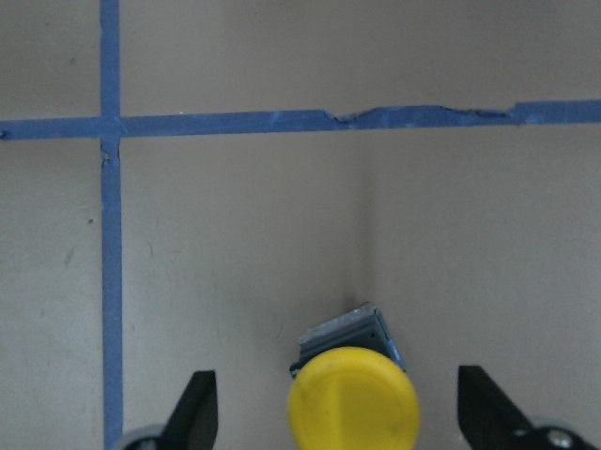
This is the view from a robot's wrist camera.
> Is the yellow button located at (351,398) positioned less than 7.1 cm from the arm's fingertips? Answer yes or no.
yes
